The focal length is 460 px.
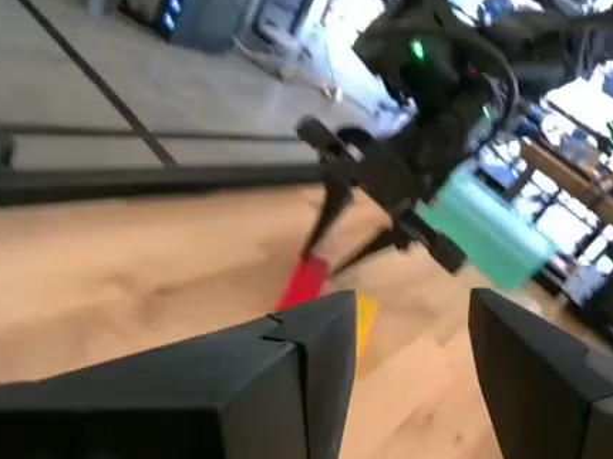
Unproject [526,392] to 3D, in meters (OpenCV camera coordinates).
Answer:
(0.036, 0.027, 0.070)

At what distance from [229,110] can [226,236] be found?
8.375 feet

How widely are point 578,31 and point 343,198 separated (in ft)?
0.770

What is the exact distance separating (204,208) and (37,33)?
8.391 ft

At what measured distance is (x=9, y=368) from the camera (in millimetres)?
251

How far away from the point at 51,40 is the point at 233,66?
128.9 centimetres

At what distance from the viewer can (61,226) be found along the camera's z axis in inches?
13.48

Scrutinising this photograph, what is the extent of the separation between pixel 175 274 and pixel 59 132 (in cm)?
181.4

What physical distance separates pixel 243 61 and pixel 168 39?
2.102ft

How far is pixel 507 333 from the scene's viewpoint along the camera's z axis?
77 mm

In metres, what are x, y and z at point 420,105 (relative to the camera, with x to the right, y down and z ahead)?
(0.089, -0.097, 0.351)

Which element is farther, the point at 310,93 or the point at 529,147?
the point at 310,93

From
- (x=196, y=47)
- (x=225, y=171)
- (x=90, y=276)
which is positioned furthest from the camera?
(x=196, y=47)

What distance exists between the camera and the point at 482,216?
592mm

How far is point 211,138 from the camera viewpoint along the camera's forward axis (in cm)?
244.4

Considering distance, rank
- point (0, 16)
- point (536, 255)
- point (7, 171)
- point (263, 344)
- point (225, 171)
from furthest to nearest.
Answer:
point (0, 16), point (536, 255), point (225, 171), point (7, 171), point (263, 344)

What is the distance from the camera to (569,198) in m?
1.817

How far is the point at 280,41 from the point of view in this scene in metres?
4.069

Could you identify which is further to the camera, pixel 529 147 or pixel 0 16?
pixel 0 16

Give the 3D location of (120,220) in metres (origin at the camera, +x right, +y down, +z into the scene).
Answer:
(-0.140, -0.006, 0.373)

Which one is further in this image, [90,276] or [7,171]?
[7,171]

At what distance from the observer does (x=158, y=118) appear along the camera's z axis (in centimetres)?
235.8

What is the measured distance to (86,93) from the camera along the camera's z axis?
2234 millimetres
